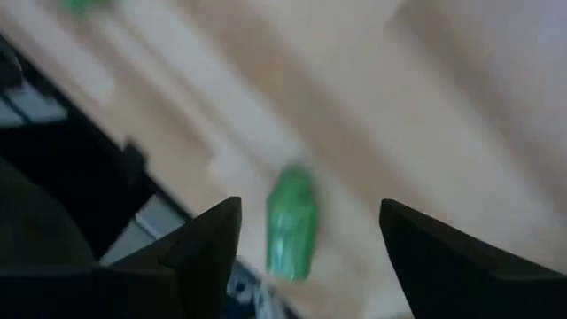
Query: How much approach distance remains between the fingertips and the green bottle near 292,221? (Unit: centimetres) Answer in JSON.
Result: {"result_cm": 8}
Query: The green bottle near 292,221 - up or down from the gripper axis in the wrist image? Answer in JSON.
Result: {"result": "down"}
